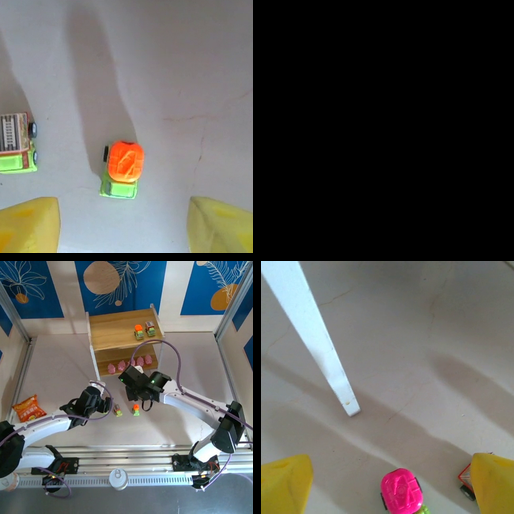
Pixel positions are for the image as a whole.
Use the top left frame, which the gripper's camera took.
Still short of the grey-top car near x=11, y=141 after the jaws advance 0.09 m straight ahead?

Yes.

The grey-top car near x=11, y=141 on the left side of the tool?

Yes.

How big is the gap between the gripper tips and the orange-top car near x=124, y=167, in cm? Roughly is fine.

That's about 13 cm.

